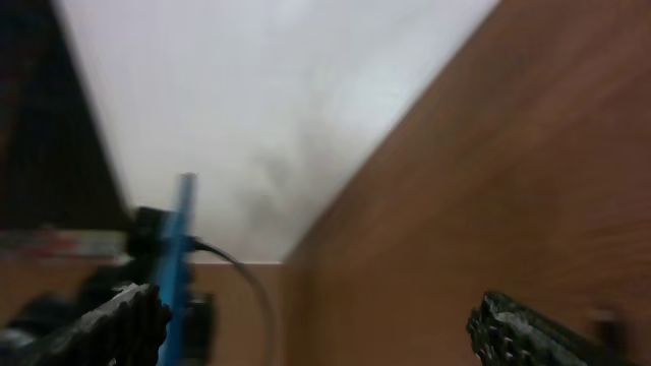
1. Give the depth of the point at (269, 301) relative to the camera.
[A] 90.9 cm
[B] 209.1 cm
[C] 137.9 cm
A
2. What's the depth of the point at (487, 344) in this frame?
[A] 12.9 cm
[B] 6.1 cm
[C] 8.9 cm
C
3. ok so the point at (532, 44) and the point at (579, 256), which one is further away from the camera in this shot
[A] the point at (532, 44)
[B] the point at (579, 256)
A
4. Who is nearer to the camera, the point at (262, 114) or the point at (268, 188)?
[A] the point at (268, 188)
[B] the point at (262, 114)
B
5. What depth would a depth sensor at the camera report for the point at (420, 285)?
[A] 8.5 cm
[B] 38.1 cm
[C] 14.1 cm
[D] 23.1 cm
B
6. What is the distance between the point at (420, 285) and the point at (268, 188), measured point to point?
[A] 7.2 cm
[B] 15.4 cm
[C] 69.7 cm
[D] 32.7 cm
D
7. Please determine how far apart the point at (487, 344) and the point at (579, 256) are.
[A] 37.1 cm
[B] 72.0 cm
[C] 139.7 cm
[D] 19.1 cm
D
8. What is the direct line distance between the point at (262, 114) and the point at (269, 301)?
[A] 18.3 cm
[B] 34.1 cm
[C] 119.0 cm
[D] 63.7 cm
D
